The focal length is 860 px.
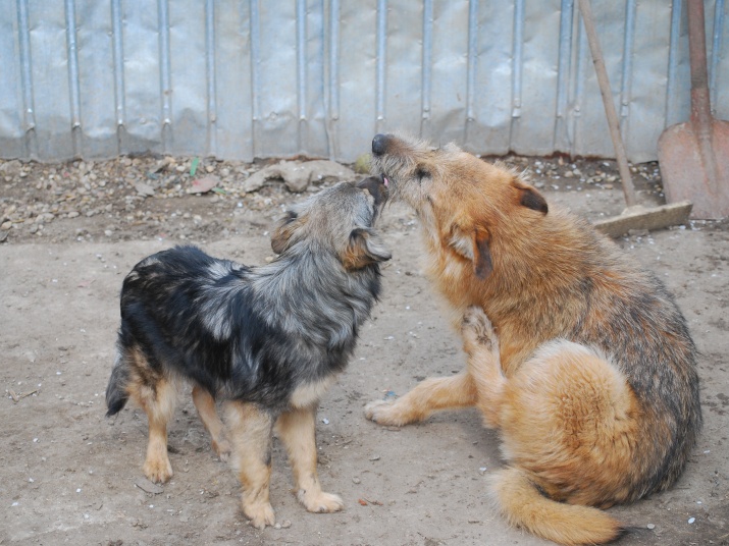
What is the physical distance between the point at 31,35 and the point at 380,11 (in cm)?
363

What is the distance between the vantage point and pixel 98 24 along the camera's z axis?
8.84 metres

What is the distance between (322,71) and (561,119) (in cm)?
266

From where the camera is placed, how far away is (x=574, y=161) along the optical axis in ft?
31.4

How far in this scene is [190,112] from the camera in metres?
9.18

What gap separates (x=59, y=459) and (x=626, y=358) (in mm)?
3457

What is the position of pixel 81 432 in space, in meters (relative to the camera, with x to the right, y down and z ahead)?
(-1.85, 1.04, 5.58)

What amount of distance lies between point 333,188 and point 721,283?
4227 millimetres

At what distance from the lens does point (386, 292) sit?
24.6 feet

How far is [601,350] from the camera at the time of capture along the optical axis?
193 inches

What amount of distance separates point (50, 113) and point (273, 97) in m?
2.37

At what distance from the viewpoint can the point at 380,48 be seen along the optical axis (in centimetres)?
909

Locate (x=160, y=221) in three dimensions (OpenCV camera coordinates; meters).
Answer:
(-2.02, -0.51, 8.48)

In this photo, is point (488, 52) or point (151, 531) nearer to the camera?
point (151, 531)

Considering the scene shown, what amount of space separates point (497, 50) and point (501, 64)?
16 cm

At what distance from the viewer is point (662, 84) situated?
9.28 m

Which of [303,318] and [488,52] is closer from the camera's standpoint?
[303,318]

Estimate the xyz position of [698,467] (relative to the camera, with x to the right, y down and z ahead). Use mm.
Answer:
(2041, 1186, 5272)

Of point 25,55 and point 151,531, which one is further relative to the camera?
point 25,55

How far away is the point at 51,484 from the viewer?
5045 millimetres

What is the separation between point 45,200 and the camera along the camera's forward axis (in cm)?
875
